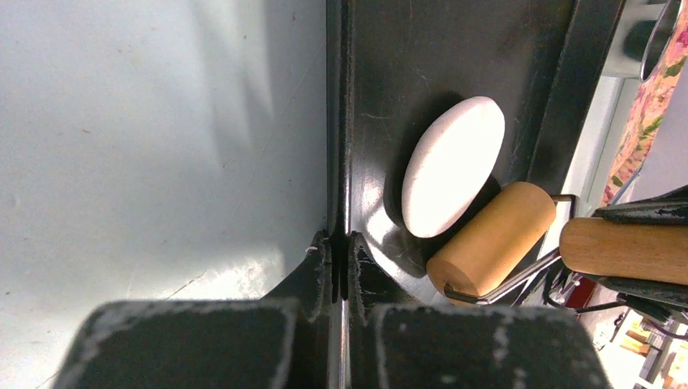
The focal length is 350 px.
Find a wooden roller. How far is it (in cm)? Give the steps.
Pixel: (474, 262)
Edges: (471, 219), (515, 265)
Span in the image = sqrt((515 - 471)^2 + (265 - 219)^2) = 64 px
Actual span ≈ 3.7 cm
Depth = focal length * actual span / span in the image = 350 * 3.7 / 64 = 20.2 cm
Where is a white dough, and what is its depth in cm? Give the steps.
Pixel: (459, 143)
Edges: (410, 231), (489, 98)
Span in the image = sqrt((489 - 410)^2 + (231 - 98)^2) = 155 px
Actual span ≈ 8.0 cm
Depth = focal length * actual span / span in the image = 350 * 8.0 / 155 = 18.1 cm
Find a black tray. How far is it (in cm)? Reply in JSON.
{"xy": [423, 54], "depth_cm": 15.2}
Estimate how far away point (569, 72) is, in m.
0.252
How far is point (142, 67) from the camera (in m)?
0.086
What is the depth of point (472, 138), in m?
0.183
